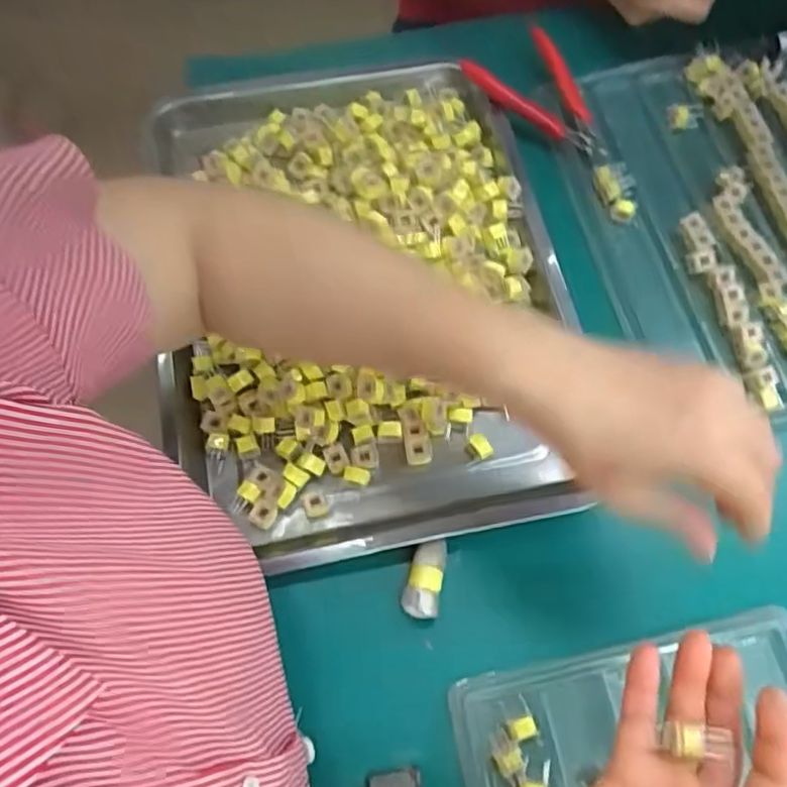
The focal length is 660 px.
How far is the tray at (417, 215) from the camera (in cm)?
46.9
